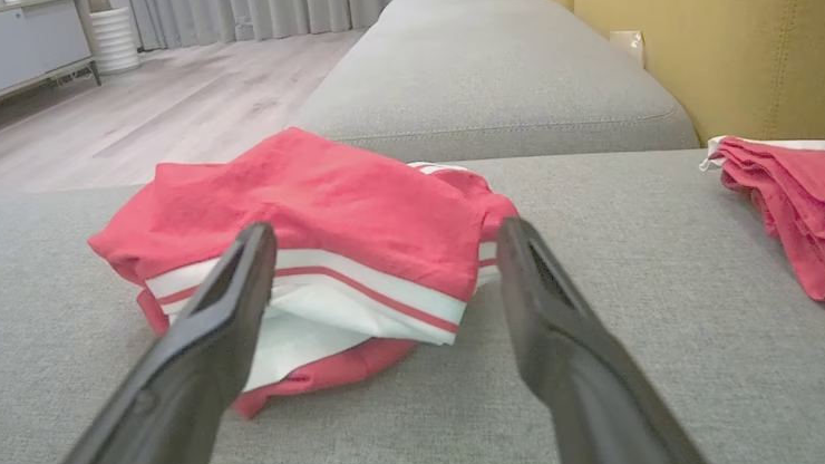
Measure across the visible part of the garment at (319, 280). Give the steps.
Physical size ≈ 12.7 cm
Edges: (273, 136), (352, 380)
Apparent size = √((352 − 273)² + (380 − 136)²) = 256 px
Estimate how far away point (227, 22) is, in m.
4.021
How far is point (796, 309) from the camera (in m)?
0.258
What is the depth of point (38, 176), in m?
1.794
